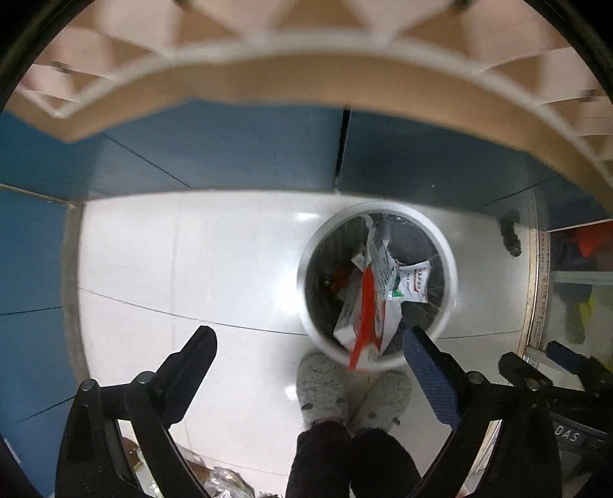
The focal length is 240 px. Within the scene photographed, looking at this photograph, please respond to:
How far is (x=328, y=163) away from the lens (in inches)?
13.81

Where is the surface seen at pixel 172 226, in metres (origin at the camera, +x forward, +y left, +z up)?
(0.599, 0.399, 0.096)

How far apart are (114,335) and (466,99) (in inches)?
40.22

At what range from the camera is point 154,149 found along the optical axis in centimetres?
28.0

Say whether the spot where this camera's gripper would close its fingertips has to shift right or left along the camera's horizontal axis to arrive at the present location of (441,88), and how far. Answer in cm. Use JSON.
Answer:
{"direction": "right", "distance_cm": 8.0}

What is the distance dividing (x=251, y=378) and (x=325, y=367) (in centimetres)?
21.2

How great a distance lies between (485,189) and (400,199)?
214 millimetres

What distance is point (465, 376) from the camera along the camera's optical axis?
66mm

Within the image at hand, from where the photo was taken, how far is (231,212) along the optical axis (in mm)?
590

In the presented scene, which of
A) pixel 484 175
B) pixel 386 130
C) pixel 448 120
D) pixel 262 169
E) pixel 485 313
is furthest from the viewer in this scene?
pixel 485 313

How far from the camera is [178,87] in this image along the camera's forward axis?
0.11 m

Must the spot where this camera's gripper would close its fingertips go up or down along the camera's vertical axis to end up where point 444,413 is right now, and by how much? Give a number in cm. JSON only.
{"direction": "down", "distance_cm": 2.4}

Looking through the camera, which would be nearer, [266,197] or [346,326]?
[346,326]

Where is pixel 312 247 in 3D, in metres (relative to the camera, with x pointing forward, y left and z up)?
(0.329, -0.005, 0.017)

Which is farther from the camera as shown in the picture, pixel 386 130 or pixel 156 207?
pixel 156 207

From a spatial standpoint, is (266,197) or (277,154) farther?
(266,197)

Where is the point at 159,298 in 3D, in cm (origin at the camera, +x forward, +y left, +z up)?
(59.3, 44.8, -11.6)

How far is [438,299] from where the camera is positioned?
325 millimetres

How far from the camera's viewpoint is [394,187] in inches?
16.92

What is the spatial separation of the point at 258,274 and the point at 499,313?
737mm

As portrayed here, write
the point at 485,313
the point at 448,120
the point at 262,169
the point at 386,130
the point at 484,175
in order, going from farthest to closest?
the point at 485,313 > the point at 262,169 > the point at 484,175 > the point at 386,130 > the point at 448,120

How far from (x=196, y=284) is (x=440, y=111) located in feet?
2.10

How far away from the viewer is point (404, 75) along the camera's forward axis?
0.09 m

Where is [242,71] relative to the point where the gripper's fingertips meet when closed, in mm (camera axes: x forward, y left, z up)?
(-32, 38, 143)

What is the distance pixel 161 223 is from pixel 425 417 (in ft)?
3.29

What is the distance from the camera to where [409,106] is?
119 millimetres

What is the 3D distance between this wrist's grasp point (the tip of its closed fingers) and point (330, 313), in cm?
26.3
